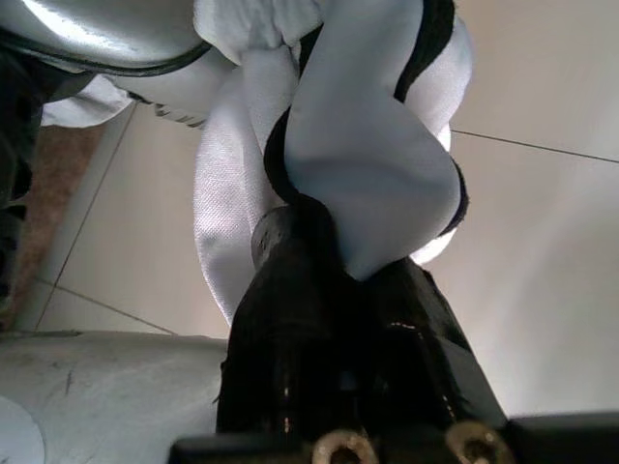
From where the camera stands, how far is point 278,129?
77 mm

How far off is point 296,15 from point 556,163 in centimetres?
76.9

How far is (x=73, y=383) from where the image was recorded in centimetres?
15.9

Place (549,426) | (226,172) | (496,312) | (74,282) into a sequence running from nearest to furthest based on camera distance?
(549,426) → (226,172) → (496,312) → (74,282)

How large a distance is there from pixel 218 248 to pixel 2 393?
0.356 feet

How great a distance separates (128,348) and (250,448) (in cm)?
16.1

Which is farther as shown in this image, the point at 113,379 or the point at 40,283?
the point at 40,283

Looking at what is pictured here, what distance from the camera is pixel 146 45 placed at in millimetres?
201

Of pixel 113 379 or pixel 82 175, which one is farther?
pixel 82 175

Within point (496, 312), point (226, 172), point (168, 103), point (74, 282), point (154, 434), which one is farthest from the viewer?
point (74, 282)

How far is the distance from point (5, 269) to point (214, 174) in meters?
0.15

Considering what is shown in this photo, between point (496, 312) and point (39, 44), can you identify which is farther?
point (496, 312)

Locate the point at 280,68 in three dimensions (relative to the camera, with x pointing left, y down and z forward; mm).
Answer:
(7, -40, 97)

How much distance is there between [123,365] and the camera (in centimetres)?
17.5

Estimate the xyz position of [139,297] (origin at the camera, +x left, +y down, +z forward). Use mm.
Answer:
(378, 159, 873)

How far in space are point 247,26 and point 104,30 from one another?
0.436ft

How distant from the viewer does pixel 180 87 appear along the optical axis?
0.741 ft

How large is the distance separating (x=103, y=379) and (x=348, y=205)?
6.05 inches

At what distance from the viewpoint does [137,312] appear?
0.86m

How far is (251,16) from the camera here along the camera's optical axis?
9.7cm

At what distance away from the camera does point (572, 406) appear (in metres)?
0.60

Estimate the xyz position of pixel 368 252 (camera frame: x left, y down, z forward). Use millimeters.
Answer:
(-10, 4, 63)

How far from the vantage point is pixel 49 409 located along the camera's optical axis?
0.494ft
